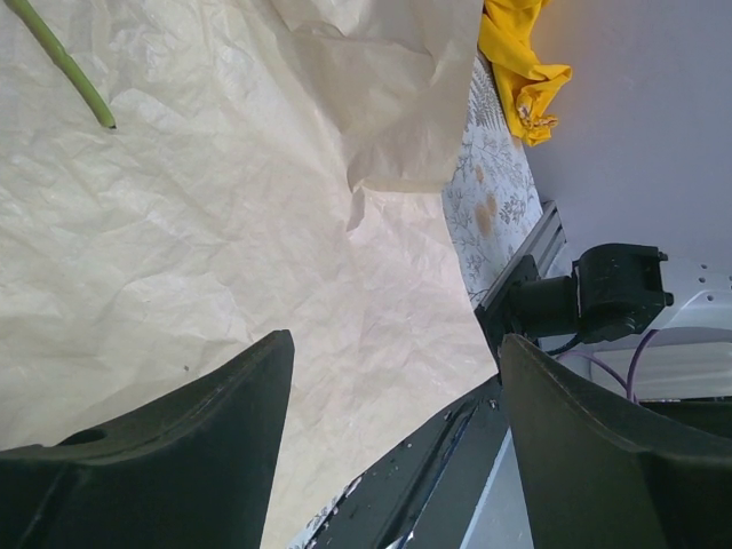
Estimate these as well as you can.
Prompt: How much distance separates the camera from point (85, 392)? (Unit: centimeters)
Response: Roughly 18.3 centimeters.

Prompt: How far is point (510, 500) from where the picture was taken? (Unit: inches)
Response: Roughly 17.5 inches.

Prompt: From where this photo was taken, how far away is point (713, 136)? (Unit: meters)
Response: Roughly 0.644 meters.

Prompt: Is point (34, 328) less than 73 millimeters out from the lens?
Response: No.

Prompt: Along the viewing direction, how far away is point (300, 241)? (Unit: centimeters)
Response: Roughly 29.2 centimeters.

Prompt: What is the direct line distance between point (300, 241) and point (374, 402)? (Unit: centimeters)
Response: Roughly 11.2 centimeters.

